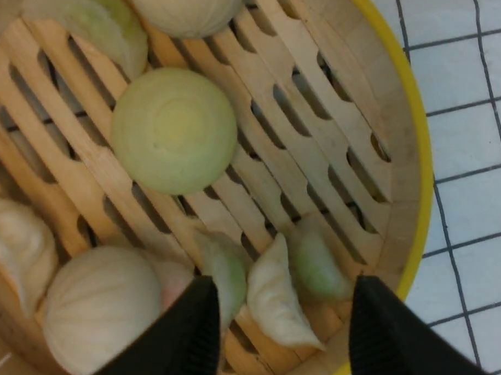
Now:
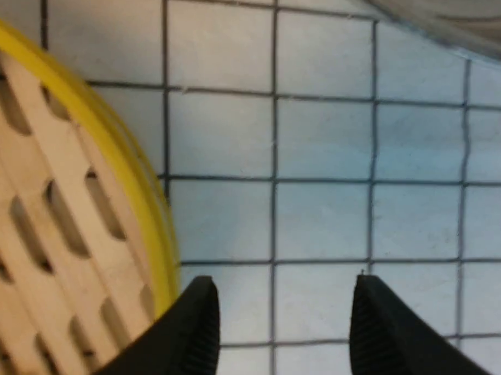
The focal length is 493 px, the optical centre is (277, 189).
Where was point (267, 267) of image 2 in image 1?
hidden
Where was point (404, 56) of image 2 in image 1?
out of view
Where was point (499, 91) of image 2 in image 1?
out of view
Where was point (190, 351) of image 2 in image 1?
on the gripper
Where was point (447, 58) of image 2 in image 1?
out of view
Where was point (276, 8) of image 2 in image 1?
out of view
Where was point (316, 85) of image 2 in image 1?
out of view
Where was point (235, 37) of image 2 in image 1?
out of view
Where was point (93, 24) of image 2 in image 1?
out of view
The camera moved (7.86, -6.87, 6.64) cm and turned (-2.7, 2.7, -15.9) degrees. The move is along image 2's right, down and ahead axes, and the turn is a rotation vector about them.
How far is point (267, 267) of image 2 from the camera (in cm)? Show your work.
In image 1: hidden, so can't triangulate
Depth: about 22.2 cm
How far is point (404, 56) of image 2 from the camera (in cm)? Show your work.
In image 1: out of view, so can't triangulate
Depth: about 22.9 cm
